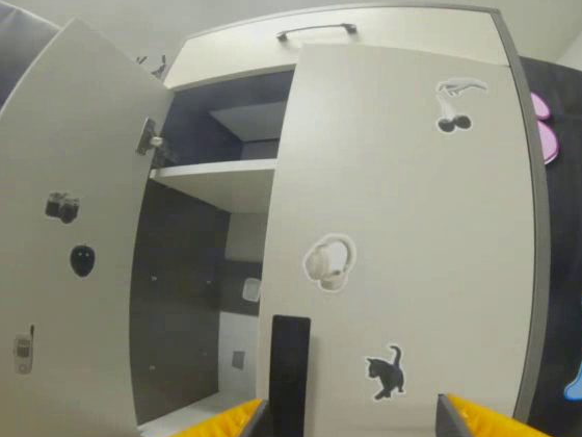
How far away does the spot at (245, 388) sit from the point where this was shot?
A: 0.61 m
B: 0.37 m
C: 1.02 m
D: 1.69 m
A: 0.61 m
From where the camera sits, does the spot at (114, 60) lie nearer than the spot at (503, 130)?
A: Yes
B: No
B: No
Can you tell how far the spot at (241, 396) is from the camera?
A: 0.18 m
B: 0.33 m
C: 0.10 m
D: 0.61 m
D: 0.61 m
